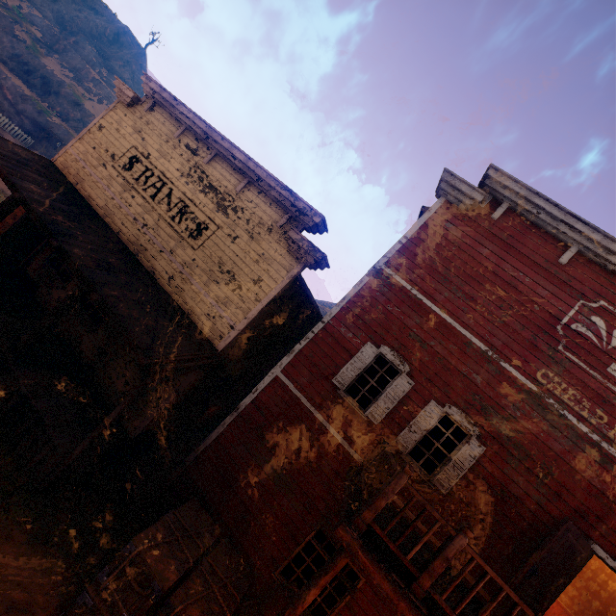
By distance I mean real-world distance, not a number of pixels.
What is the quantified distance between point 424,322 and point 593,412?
12.9 feet

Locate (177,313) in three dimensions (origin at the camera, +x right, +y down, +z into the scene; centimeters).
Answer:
(-361, 15, 852)

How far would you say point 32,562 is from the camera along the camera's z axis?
17.9ft

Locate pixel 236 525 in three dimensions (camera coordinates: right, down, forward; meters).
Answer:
(-1.73, 5.23, 7.42)

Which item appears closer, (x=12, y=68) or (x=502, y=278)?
(x=502, y=278)

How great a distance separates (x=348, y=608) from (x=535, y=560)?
3.93 metres

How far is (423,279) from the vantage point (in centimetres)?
809

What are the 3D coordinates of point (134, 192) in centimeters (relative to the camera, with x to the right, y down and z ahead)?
(-583, -386, 1033)

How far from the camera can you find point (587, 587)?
8.58 meters

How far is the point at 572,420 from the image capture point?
22.2 feet

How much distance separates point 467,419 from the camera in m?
7.09

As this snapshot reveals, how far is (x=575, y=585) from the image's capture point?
8.89 meters

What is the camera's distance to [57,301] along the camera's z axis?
32.0ft

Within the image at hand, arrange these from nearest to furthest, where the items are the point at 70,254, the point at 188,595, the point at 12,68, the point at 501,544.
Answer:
1. the point at 188,595
2. the point at 501,544
3. the point at 70,254
4. the point at 12,68

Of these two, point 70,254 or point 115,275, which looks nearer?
point 70,254

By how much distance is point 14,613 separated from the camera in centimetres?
480

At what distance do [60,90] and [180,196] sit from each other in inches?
1567

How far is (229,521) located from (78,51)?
61.3 meters

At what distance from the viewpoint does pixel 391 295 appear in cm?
813

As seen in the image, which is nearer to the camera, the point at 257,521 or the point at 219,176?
the point at 257,521

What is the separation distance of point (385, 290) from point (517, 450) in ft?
15.3

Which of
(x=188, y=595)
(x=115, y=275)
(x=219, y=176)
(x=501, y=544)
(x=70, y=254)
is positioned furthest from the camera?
(x=219, y=176)

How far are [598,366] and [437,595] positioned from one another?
6.21m
